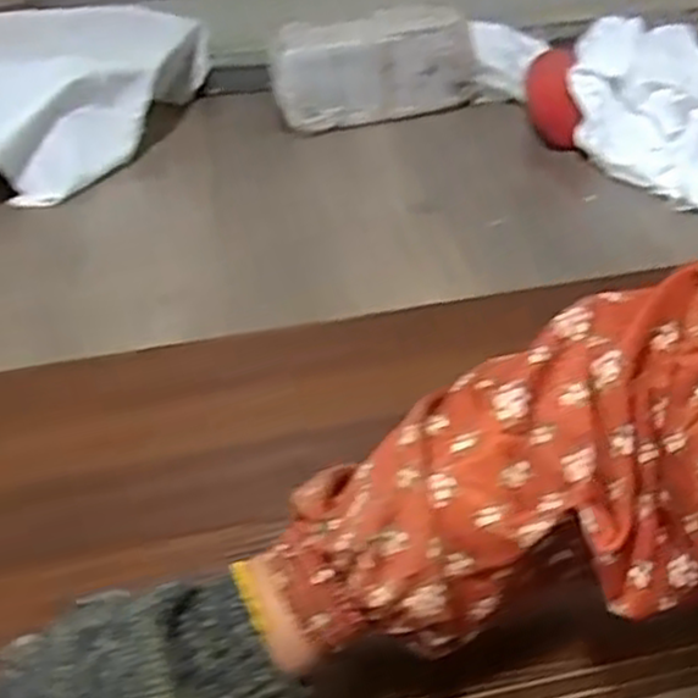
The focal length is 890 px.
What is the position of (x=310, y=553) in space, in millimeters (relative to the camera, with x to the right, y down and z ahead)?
(-15, 83, 359)

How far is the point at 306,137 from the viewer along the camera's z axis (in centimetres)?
107.2

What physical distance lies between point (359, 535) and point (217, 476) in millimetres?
224

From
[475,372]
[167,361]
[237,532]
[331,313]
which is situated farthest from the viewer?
[331,313]

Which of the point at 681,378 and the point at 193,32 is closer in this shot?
the point at 681,378

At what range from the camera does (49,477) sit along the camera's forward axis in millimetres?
562

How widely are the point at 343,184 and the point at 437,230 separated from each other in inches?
10.28

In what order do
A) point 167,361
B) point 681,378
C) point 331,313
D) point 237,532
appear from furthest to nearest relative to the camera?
point 331,313 → point 167,361 → point 237,532 → point 681,378

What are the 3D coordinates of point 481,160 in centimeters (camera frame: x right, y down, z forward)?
(16.7, -23.5, 111.8)

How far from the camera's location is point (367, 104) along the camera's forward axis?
107.5 cm

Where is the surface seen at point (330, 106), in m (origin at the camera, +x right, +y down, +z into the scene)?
(-0.020, -0.282, 1.067)

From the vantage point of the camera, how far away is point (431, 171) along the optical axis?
1102 millimetres

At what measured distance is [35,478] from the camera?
22.15 inches

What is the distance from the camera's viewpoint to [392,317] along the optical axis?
2.244 ft

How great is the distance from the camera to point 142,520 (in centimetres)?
52.5

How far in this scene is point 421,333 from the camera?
2.195 feet

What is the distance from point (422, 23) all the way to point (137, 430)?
67.7 centimetres

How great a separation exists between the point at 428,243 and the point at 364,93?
1.002ft

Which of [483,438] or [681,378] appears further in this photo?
[483,438]

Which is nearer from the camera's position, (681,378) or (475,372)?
(681,378)

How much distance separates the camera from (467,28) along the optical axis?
3.540 feet

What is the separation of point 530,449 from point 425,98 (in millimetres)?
815

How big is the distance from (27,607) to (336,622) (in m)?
0.207
